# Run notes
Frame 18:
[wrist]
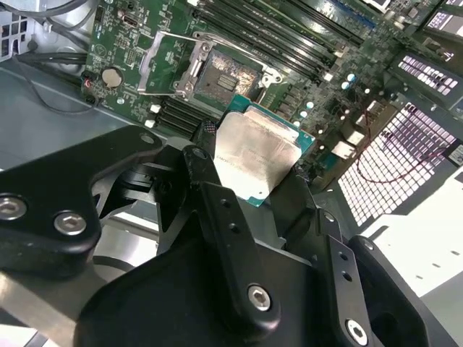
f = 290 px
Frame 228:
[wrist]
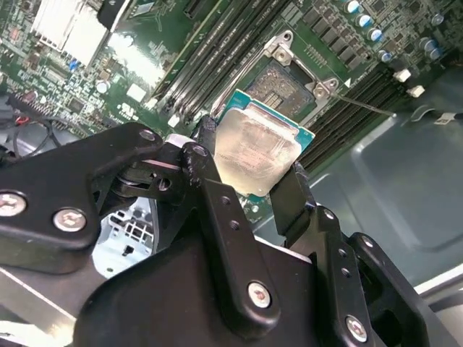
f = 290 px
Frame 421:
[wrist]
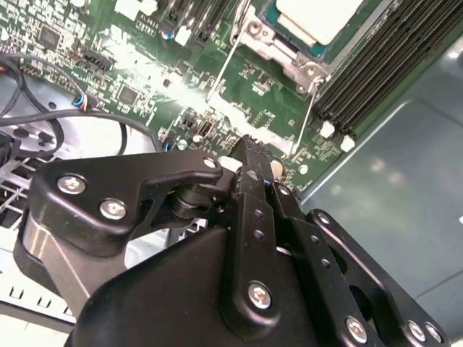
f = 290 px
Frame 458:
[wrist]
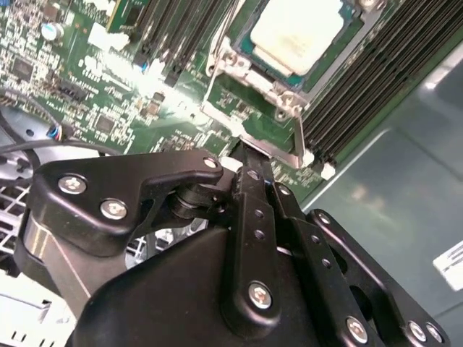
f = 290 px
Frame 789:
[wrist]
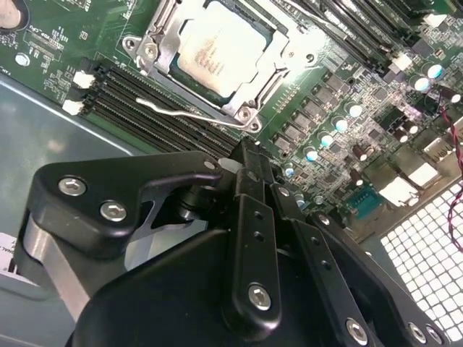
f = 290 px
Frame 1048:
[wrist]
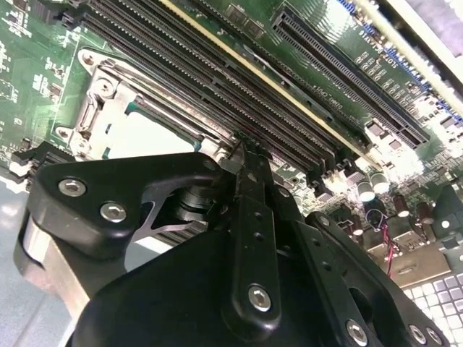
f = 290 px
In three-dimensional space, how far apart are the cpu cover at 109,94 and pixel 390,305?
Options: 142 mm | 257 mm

142 mm

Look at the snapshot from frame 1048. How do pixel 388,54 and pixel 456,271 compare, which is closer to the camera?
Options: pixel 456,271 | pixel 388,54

pixel 388,54

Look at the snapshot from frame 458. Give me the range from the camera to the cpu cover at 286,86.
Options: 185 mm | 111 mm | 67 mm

185 mm

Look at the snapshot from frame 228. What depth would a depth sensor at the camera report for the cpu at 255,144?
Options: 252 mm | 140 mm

140 mm

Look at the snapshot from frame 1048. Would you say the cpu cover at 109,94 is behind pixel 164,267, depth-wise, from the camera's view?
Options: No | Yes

Yes

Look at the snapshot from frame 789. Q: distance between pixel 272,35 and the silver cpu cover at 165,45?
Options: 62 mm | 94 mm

62 mm

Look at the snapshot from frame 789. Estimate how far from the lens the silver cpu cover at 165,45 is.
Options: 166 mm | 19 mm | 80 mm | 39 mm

166 mm

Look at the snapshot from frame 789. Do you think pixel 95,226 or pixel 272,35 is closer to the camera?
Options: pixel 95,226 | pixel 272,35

pixel 95,226

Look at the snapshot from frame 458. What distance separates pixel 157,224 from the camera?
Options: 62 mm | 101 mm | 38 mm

101 mm

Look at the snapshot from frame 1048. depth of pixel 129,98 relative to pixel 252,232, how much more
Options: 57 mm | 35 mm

57 mm

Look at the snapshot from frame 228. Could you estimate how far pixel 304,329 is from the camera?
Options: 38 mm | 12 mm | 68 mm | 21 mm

68 mm

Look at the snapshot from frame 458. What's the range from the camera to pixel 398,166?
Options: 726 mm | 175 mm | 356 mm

175 mm

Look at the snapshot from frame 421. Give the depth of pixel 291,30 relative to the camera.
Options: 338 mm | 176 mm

176 mm

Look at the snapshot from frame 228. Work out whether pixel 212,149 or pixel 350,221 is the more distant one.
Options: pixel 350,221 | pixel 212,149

pixel 350,221

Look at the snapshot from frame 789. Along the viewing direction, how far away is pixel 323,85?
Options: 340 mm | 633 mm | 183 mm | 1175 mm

183 mm

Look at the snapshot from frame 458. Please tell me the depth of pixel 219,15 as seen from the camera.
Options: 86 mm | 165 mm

165 mm

